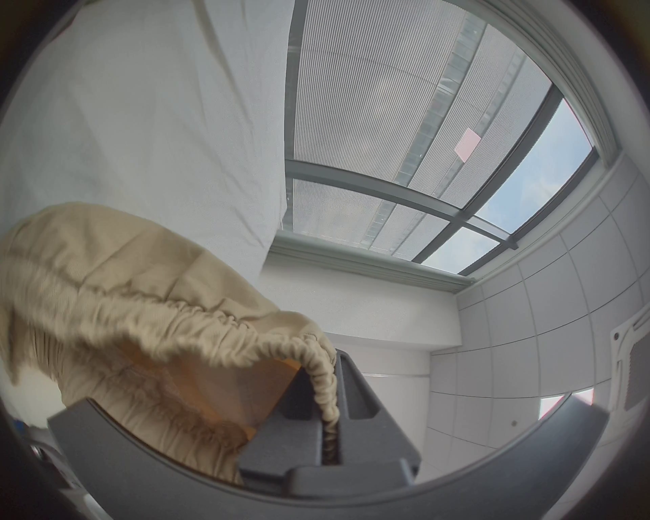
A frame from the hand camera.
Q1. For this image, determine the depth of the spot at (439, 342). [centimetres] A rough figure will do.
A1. That's 193cm.

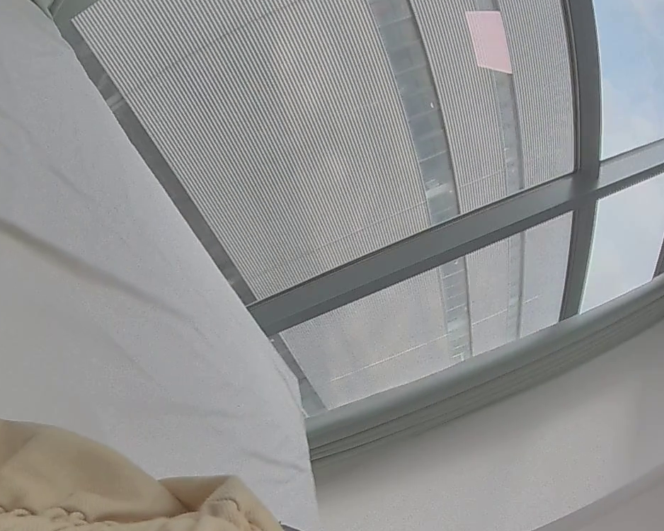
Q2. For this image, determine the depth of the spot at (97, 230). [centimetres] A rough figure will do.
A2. That's 59cm.

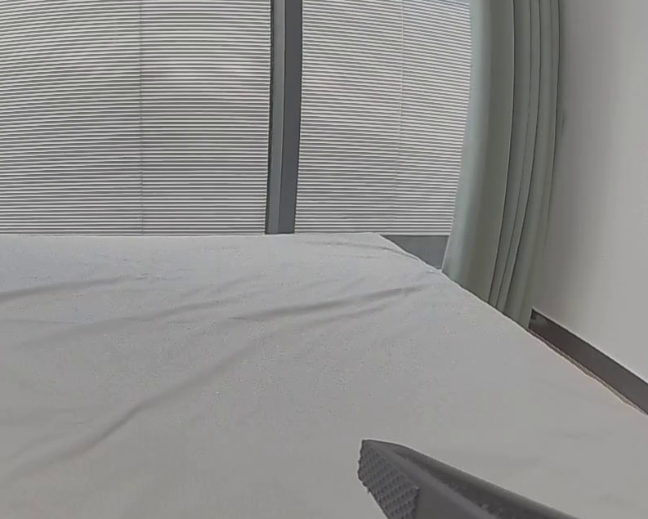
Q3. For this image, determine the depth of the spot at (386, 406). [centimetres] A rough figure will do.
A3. That's 63cm.

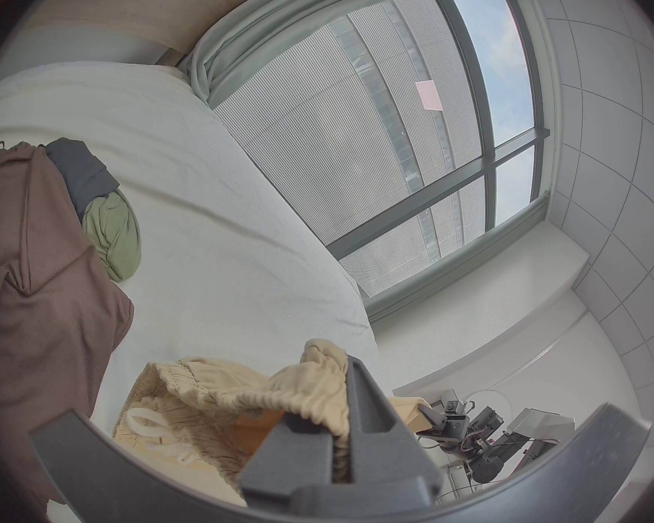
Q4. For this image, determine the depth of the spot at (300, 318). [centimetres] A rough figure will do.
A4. That's 61cm.

